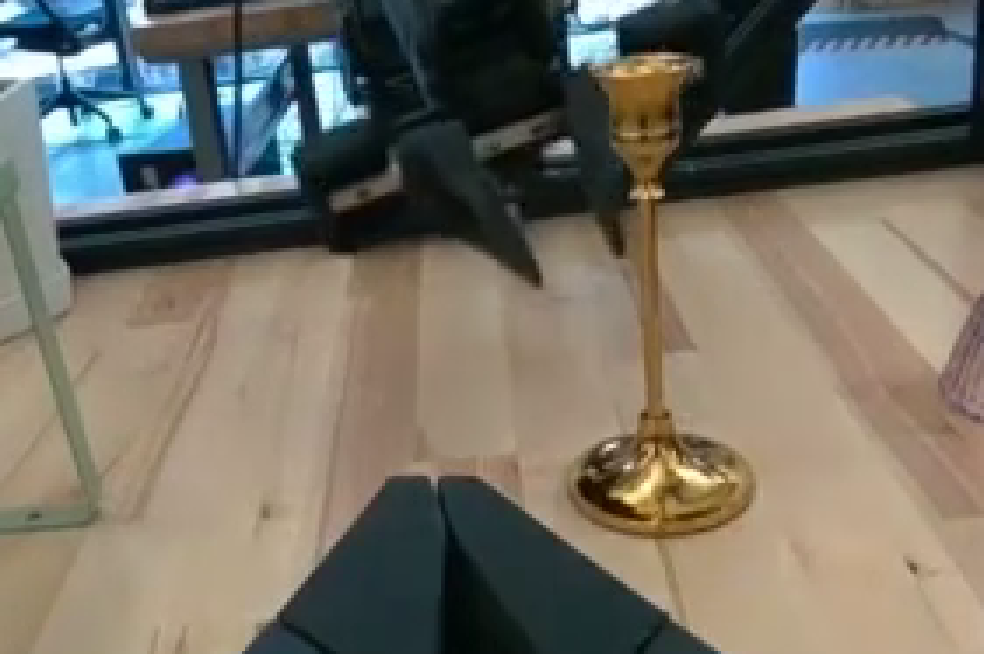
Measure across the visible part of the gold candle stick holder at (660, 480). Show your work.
Actual span ≈ 17.0 cm
Edges: (661, 57), (661, 536)
Span in the image = 536 − 57 = 479 px
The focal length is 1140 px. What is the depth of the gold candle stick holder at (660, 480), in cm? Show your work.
Depth = focal length × actual span ÷ span in the image = 1140 × 17.0 ÷ 479 = 40.5 cm
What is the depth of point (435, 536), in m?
0.089
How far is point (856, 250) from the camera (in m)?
0.620
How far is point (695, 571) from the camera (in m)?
0.391
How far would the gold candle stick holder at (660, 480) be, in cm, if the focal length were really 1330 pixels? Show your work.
Depth = focal length × actual span ÷ span in the image = 1330 × 17.0 ÷ 479 = 47.2 cm
